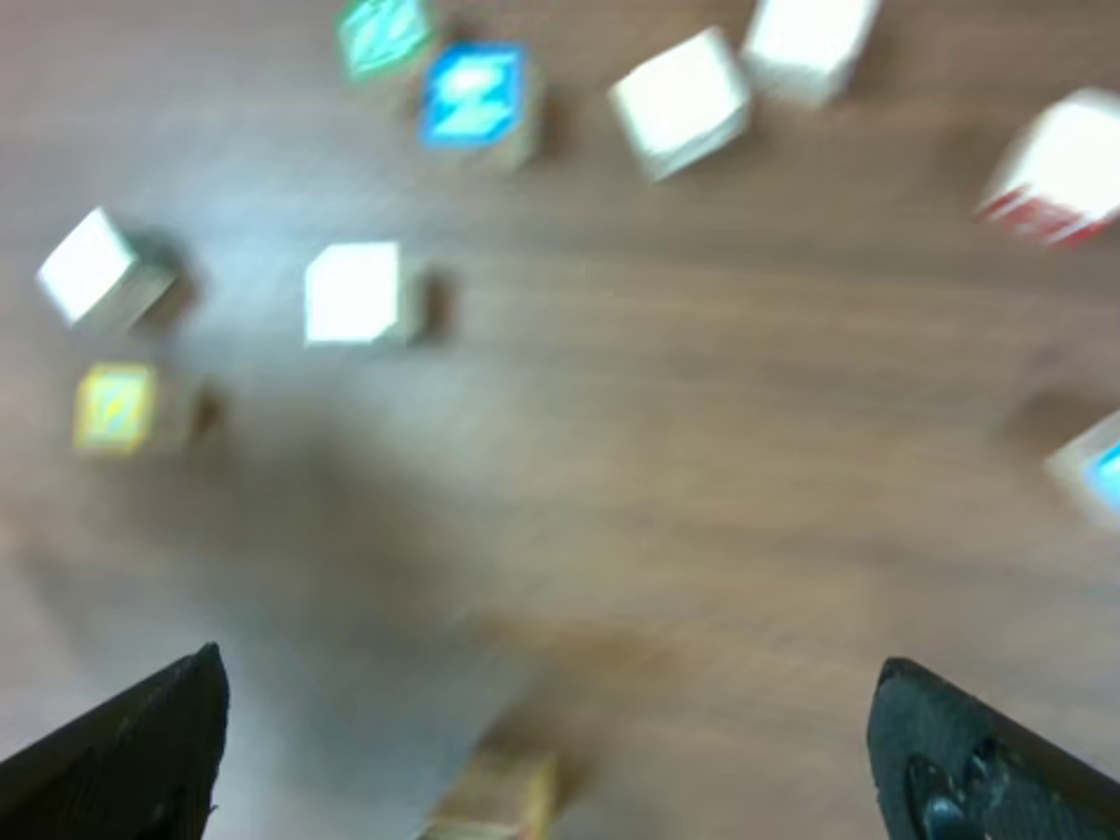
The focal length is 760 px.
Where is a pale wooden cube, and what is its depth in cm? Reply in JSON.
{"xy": [106, 283], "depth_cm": 30.2}
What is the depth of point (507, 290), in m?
0.299
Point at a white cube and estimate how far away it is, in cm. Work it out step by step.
Pixel: (682, 101)
Edge pixels: (661, 56), (709, 152)
Apparent span = √((709 - 661)² + (152 - 56)²) = 107 px
Physical span ≈ 3.6 cm
Depth = focal length · physical span / apparent span = 760 · 3.6 / 107 = 25.6 cm
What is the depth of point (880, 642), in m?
0.269
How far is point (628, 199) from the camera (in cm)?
28.9
